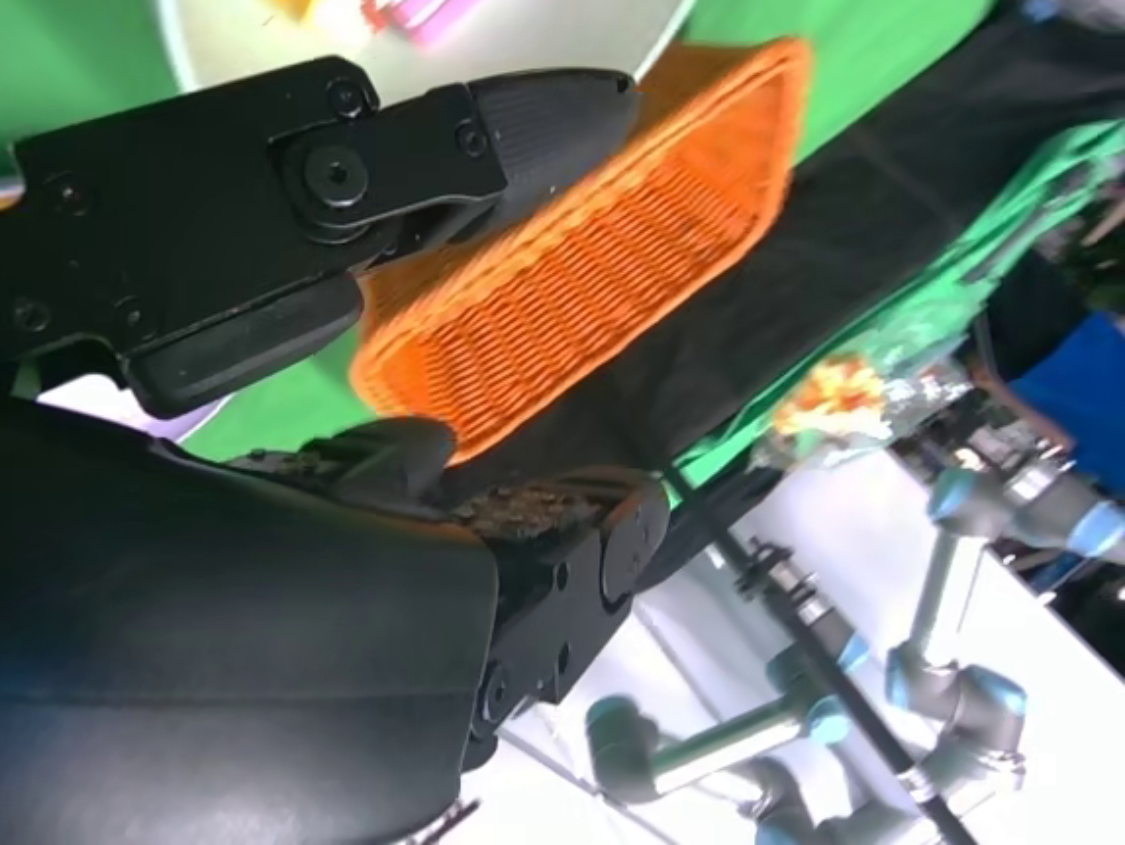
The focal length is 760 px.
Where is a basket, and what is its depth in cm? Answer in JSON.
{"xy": [600, 277], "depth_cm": 51.7}
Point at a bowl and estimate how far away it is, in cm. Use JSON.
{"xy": [541, 26], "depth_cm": 33.0}
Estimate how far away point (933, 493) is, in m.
1.425
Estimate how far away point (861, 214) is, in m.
0.938
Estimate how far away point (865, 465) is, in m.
1.821
